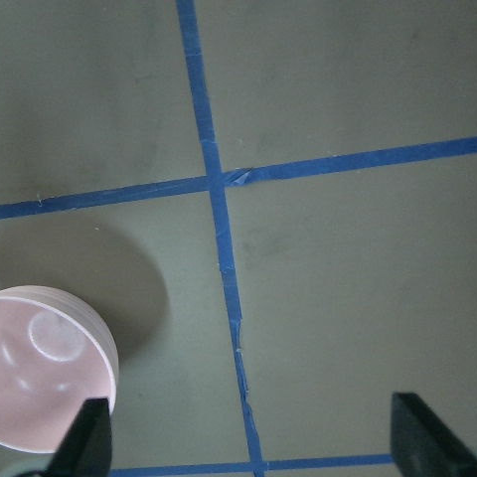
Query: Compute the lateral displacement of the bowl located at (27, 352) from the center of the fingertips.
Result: 6 inches to the left
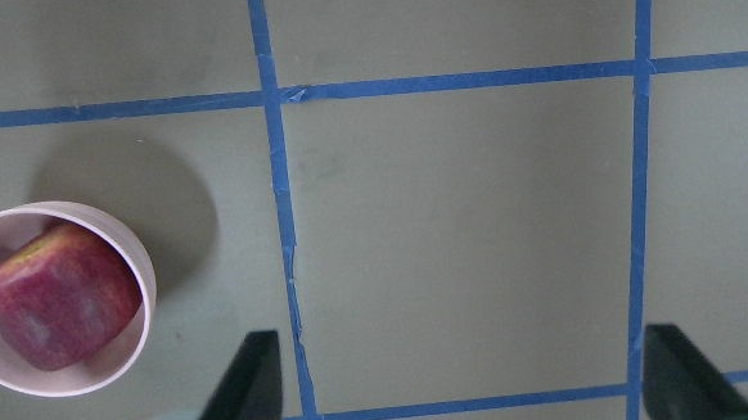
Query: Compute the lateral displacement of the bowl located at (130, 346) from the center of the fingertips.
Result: 7 inches to the left
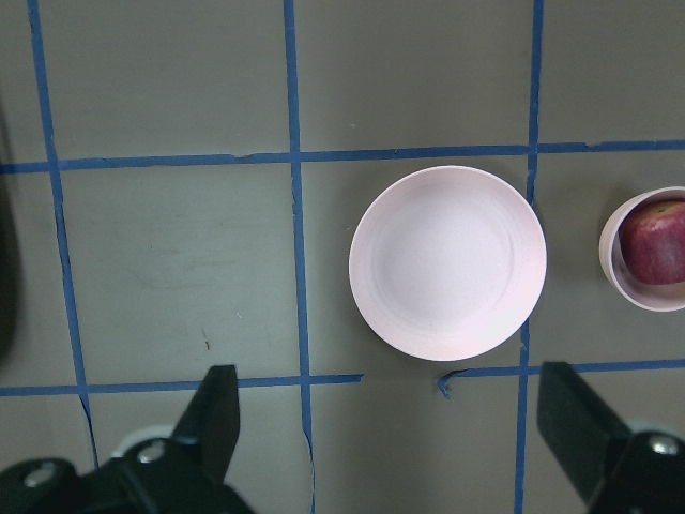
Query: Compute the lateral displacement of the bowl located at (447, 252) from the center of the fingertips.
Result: 3 inches to the right
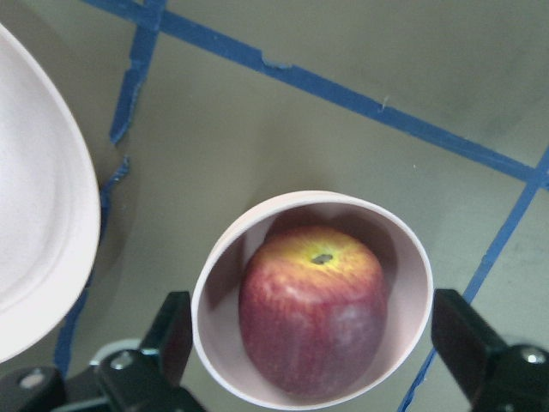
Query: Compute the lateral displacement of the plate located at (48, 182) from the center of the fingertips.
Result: 5 inches to the left
